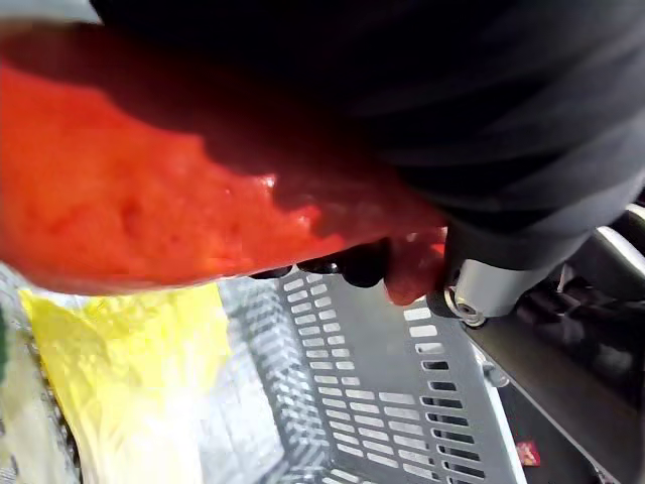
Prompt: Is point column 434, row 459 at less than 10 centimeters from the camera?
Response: No.

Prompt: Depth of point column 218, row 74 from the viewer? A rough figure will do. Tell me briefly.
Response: The z-distance from the camera to point column 218, row 74 is 7 centimeters.

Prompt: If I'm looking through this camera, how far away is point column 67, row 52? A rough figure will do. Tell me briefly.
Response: Point column 67, row 52 is at a depth of 6 centimeters.

